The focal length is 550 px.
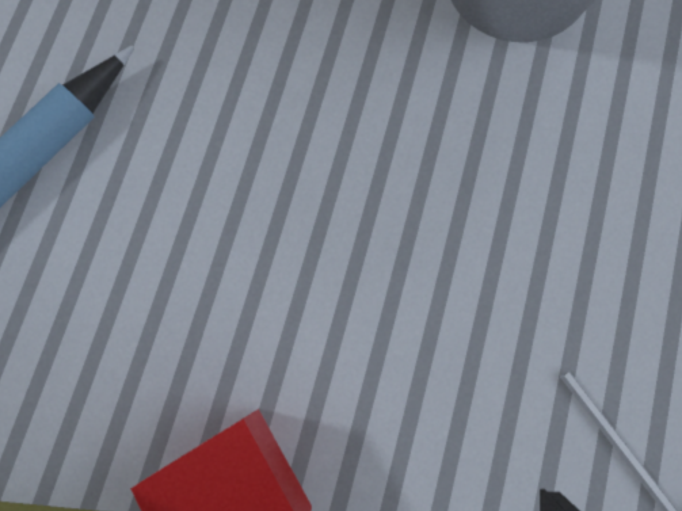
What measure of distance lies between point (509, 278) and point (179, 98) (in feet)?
0.390

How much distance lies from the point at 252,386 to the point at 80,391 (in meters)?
0.050

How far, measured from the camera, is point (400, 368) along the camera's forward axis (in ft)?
0.532

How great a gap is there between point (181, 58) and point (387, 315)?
108 millimetres

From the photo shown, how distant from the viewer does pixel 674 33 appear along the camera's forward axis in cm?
18.6

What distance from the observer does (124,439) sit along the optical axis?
156mm

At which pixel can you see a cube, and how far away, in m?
(227,500), 0.126 m

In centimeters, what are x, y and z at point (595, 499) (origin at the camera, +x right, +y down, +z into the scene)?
(7.0, 6.7, 15.7)

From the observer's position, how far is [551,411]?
16.1 cm

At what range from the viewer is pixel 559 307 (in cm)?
16.7

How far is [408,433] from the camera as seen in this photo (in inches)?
6.25

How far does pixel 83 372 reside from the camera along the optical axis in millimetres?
159

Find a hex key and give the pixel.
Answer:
(643, 473)

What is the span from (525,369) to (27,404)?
0.145 metres

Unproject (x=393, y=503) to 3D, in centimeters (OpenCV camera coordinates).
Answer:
(1.4, 6.8, 15.5)

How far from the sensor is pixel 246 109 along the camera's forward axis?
0.176 m
